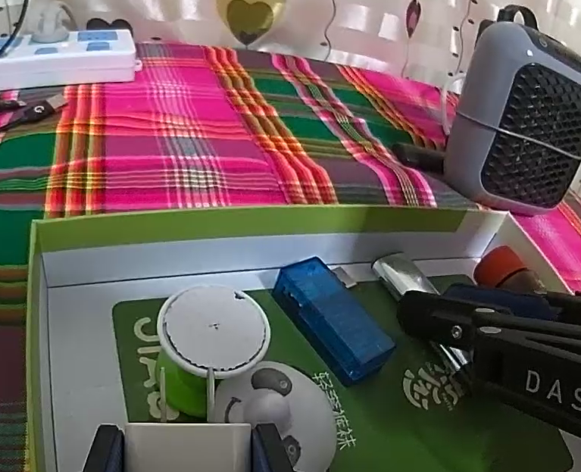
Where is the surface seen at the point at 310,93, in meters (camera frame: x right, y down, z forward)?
(0.022, -0.126, 0.403)

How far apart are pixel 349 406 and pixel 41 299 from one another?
0.382ft

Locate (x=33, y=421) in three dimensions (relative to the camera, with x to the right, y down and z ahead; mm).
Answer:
(-61, 44, 94)

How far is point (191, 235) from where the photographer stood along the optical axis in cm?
17.7

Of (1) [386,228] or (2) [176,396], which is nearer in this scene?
(2) [176,396]

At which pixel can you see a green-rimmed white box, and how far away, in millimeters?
(259, 220), 184 millimeters

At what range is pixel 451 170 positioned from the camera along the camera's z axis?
312mm

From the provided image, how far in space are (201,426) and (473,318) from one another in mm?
103

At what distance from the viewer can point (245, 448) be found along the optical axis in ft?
0.335

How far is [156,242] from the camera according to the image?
17.2 cm

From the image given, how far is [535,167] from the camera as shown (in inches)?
11.61

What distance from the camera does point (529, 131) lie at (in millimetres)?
280

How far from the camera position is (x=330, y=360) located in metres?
0.171

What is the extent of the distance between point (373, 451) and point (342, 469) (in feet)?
0.049

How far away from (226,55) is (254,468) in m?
0.411

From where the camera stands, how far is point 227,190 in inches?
9.72

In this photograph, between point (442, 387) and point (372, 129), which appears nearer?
point (442, 387)
